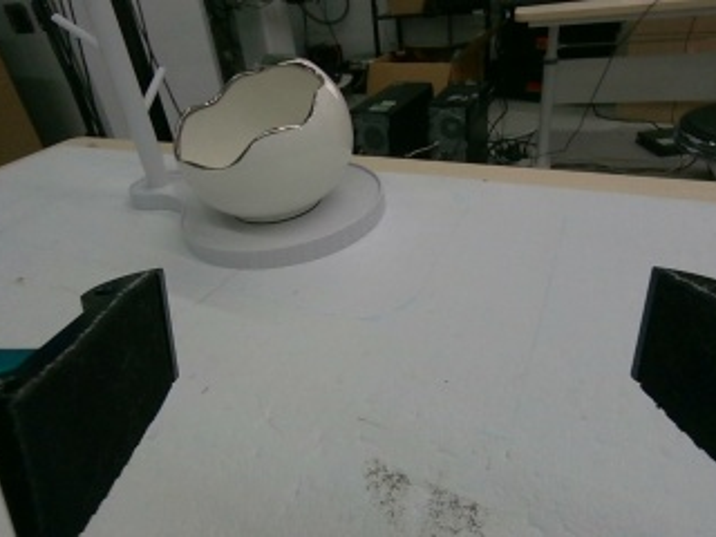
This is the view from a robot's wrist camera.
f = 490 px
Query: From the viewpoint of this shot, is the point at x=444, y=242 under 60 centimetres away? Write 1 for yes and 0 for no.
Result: 1
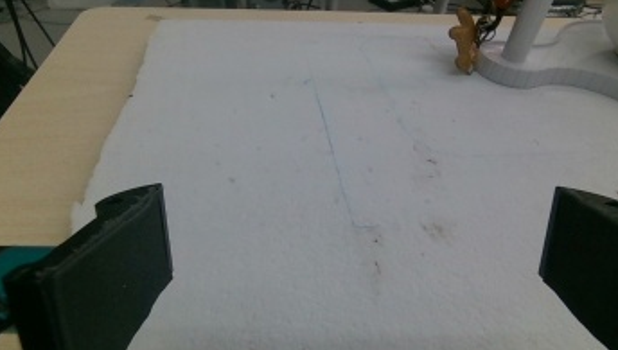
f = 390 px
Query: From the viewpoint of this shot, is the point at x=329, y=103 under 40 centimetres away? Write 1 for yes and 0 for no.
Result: 1
